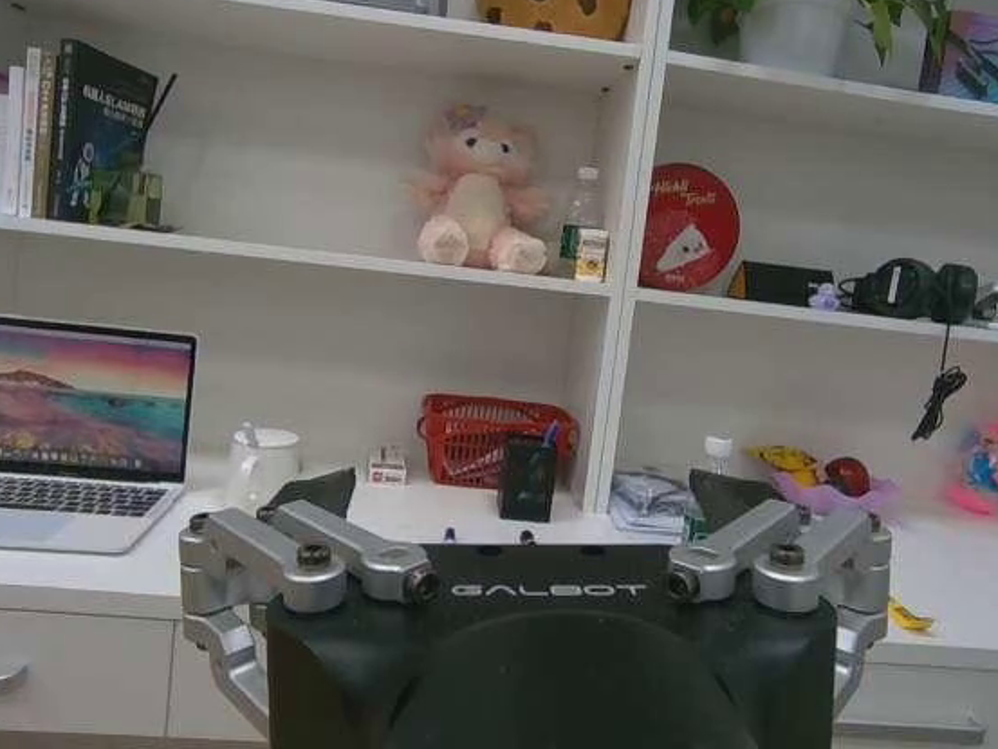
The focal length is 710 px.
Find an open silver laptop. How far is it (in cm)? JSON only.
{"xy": [65, 416], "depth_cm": 93.5}
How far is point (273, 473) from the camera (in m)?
0.909
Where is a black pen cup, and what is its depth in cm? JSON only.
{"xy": [529, 479], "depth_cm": 100.8}
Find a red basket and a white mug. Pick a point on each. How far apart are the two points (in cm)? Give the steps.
Red basket: at (495, 434), depth: about 111.1 cm
White mug: at (260, 464), depth: about 90.0 cm
Difference across the image: about 30.1 cm
Depth difference = 111.1 - 90.0 = 21.1 cm
Straight-line distance = sqrt(difference across the image^2 + depth difference^2) = sqrt(30.1^2 + 21.1^2) = 36.8 cm
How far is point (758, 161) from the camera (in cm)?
129.3
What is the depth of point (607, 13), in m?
1.097
